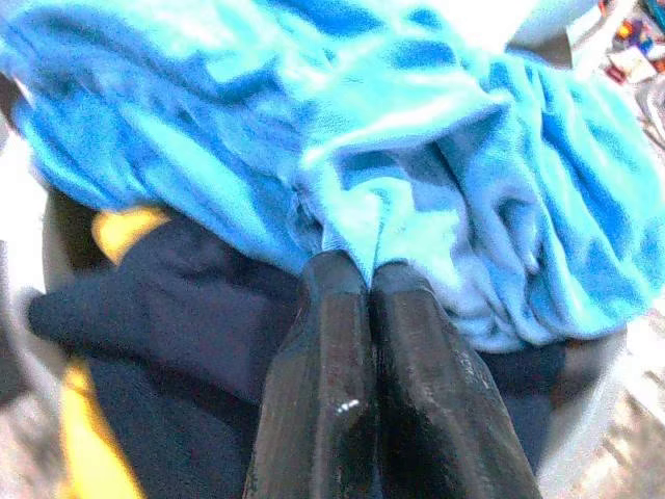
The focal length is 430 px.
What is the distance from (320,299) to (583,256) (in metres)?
0.152

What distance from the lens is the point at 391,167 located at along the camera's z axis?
0.107 metres

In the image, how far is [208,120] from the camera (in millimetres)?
123

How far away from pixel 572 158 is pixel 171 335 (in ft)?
0.567

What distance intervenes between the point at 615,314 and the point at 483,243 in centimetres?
8.8

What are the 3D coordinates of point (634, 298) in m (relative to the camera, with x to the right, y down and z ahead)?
(0.132, 0.021, 0.182)

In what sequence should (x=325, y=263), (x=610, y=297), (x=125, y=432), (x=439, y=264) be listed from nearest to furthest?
(x=325, y=263) < (x=439, y=264) < (x=125, y=432) < (x=610, y=297)

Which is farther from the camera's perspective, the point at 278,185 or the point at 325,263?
the point at 278,185

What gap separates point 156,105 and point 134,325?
7.6cm

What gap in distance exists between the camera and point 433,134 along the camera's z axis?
0.104 meters

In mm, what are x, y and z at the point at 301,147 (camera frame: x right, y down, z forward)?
(-9, -26, 105)

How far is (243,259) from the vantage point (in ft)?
0.445

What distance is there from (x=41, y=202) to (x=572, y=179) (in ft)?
0.771

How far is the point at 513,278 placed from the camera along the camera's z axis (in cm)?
17.0

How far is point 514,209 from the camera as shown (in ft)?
0.481

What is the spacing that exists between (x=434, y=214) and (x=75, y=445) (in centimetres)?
14.0

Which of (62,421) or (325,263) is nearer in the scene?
(325,263)

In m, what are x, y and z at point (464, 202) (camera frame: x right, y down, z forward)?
(0.039, -0.015, 0.126)

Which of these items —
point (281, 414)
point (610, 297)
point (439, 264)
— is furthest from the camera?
point (610, 297)

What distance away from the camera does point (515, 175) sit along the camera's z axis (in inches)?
4.70

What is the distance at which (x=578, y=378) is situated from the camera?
0.212 m

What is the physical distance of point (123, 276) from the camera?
0.155 metres

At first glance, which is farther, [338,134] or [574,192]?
[574,192]
